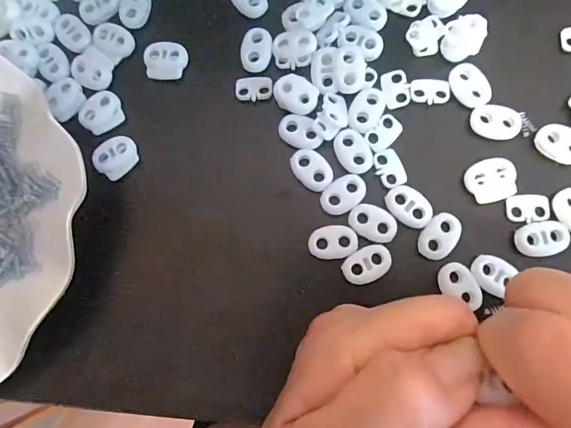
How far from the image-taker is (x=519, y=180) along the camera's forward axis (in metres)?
0.197

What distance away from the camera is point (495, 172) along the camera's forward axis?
0.641 feet

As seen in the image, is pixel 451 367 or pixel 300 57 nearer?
pixel 451 367

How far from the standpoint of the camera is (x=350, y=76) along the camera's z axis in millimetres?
206

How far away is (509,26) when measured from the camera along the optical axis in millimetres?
209

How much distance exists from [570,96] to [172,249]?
21.1 cm

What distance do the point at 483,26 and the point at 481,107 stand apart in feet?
0.126

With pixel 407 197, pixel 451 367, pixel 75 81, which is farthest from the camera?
pixel 75 81

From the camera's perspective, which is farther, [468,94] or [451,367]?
[468,94]

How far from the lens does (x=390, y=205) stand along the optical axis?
0.647 ft

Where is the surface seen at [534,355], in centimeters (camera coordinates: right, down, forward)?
(6.3, 3.6, 10.7)

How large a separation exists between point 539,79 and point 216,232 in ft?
0.599

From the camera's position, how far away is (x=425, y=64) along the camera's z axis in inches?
8.27

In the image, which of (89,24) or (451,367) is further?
(89,24)

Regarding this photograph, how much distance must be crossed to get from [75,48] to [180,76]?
0.059 m

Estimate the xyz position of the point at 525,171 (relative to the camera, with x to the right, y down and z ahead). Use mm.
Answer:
(112, -20, 198)

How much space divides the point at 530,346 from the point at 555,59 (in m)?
0.159

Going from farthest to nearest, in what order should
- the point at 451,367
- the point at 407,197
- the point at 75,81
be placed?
the point at 75,81 → the point at 407,197 → the point at 451,367

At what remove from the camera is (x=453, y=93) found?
0.670ft

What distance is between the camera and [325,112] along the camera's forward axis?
0.667ft

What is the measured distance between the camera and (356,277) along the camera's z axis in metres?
0.194

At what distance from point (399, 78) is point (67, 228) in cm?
16.8

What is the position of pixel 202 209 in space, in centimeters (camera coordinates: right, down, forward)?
(-4.7, -0.3, 24.2)
